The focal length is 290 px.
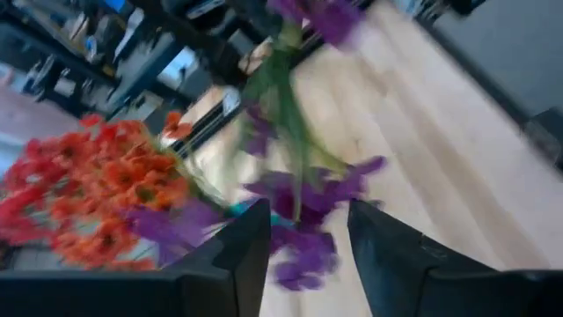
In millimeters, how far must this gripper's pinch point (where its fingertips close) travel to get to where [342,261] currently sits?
347

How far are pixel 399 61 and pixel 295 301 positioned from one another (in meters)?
0.437

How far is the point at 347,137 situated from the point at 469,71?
20.2 centimetres

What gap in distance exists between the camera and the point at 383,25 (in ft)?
1.787

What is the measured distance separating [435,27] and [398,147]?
220mm

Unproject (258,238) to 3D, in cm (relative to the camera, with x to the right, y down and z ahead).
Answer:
(-0.7, 2.1, 7.8)

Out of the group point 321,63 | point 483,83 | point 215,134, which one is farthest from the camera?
point 215,134

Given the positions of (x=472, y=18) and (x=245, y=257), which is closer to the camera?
(x=245, y=257)

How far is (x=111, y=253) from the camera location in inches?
8.73

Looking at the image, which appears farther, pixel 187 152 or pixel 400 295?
pixel 187 152

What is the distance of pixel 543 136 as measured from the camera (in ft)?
0.987

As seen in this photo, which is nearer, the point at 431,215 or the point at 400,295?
the point at 400,295

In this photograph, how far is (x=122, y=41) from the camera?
110.9 centimetres

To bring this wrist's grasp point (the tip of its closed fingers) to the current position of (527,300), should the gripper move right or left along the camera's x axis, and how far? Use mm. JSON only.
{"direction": "right", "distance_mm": 21}

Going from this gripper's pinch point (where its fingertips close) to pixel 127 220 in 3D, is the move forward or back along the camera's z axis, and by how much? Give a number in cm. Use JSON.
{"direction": "forward", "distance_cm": 11.5}

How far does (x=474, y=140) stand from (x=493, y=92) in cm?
7.1

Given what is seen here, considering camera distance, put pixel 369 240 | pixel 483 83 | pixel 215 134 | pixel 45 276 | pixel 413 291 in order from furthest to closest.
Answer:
pixel 215 134 → pixel 483 83 → pixel 369 240 → pixel 413 291 → pixel 45 276

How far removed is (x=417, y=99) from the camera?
443mm

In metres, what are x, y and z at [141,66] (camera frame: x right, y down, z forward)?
(-0.476, -0.316, 0.944)

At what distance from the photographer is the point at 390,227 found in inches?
3.11

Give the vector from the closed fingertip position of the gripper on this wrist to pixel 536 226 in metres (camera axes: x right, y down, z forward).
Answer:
(0.260, 0.051, 0.192)

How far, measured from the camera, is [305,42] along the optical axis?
645mm

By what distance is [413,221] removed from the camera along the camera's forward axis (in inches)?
14.98

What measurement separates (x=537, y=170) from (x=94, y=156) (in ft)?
1.498

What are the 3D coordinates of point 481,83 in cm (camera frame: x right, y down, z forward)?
(27.5, -10.8, 39.2)

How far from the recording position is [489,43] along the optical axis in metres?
0.405

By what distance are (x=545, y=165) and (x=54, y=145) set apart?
0.489 meters
